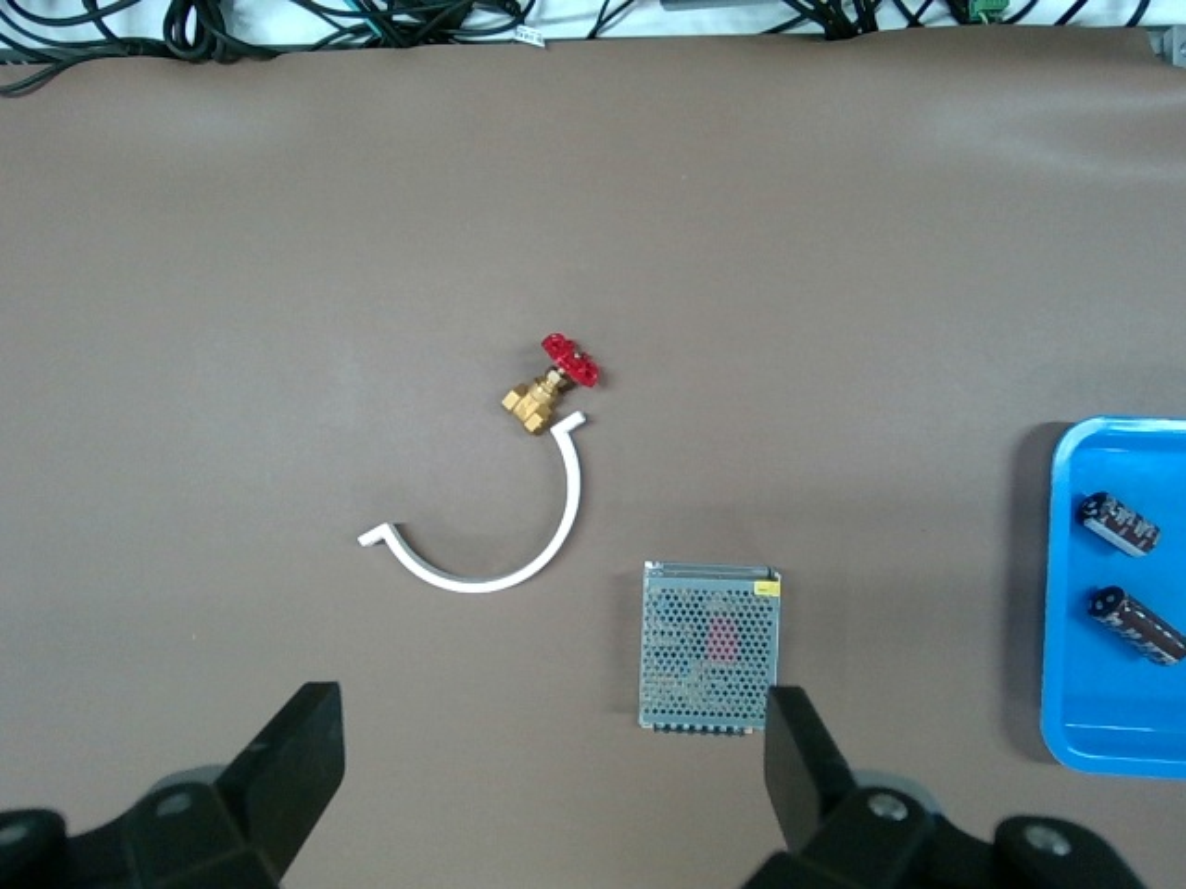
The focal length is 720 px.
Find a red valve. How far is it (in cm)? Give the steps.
Pixel: (562, 350)
Endpoints: (546, 337), (595, 382)
Apparent span = sqrt((595 - 546)^2 + (382 - 337)^2) = 67 px
Physical span: about 5.0 cm
Distance = focal length * physical span / apparent span = 720 * 5.0 / 67 = 53.7 cm
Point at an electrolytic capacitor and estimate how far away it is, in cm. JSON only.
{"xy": [1131, 619], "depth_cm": 52.5}
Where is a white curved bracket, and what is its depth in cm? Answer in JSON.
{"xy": [390, 536], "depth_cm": 55.4}
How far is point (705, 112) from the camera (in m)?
0.570
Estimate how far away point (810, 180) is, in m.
0.566
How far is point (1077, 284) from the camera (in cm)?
55.6
